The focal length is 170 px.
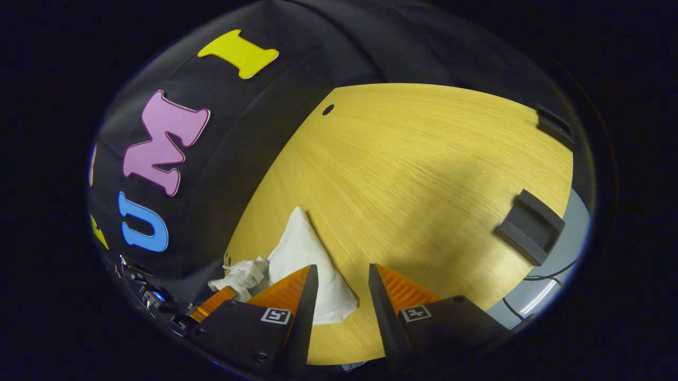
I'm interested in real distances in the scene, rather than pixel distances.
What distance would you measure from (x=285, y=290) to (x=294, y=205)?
28.2 centimetres

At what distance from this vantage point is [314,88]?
1.682 ft

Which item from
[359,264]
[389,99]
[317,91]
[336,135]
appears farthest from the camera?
[317,91]

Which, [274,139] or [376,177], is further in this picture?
[274,139]

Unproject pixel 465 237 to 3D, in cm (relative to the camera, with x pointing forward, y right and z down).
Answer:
(12.5, 12.0, 4.7)

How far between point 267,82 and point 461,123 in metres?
0.55

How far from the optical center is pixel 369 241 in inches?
7.96

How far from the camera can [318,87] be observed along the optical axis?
1.694 feet

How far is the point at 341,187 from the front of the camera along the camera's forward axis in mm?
281

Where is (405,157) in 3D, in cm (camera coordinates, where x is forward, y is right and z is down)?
(21.5, 9.0, -5.8)

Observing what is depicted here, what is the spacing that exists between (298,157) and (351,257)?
358mm

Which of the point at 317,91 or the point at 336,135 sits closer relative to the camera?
the point at 336,135

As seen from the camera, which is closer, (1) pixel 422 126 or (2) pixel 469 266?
(2) pixel 469 266

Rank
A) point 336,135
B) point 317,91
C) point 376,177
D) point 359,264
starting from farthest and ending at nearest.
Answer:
point 317,91 > point 336,135 > point 376,177 > point 359,264

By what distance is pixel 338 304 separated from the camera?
177 mm

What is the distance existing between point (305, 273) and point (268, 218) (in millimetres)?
358

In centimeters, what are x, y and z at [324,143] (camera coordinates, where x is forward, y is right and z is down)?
(39.3, -3.7, -14.3)

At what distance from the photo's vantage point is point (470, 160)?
0.15 metres

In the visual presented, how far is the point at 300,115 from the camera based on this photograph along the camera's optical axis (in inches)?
21.93

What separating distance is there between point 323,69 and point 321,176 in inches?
20.30

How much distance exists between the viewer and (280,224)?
37.8cm

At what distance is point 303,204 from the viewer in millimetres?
342

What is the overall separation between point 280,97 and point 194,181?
0.44 metres
